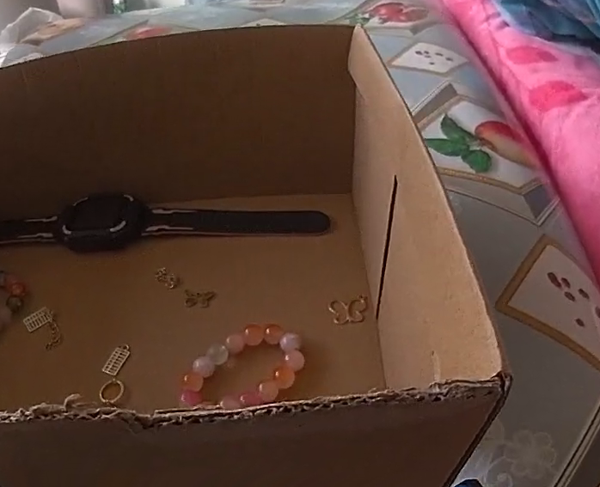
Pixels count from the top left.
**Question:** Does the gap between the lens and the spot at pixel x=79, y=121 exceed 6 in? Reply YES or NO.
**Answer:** YES.

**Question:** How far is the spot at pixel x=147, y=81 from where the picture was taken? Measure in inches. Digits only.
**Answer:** 10.5

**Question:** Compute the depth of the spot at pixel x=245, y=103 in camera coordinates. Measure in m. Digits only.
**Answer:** 0.277

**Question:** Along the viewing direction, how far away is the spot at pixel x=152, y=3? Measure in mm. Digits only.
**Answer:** 2107

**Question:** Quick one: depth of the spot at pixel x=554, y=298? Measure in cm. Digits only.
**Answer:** 23.8

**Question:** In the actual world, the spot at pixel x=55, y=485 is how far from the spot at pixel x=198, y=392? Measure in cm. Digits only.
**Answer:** 9.6

